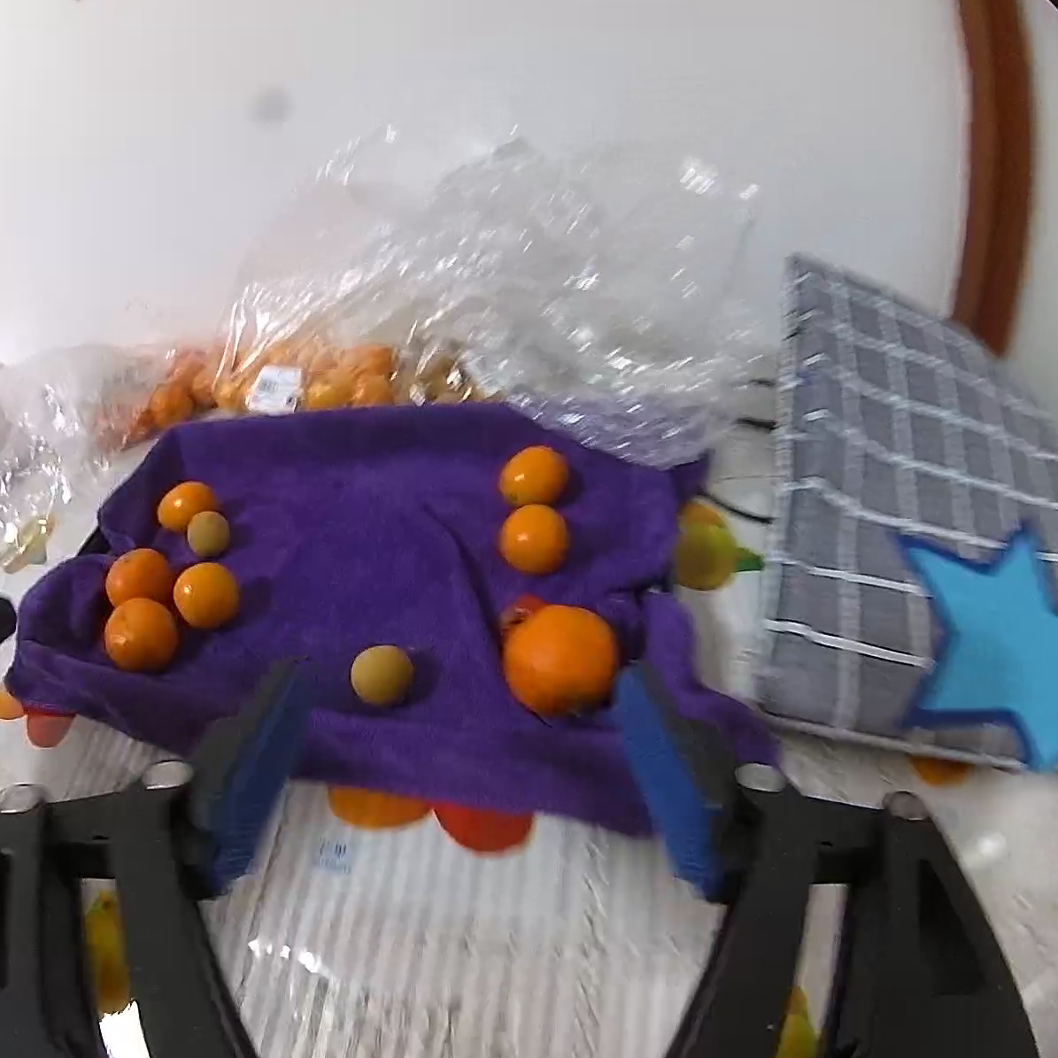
Told to pick the object farther left in the photo, which should the robot choose: the large orange @ (x=559, y=657) or the small yellow-green fruit @ (x=382, y=673)? The small yellow-green fruit
To set a block down between the large orange @ (x=559, y=657) and the small yellow-green fruit @ (x=382, y=673) in the image, which side of the large orange @ (x=559, y=657) should it go on, left or right? Left
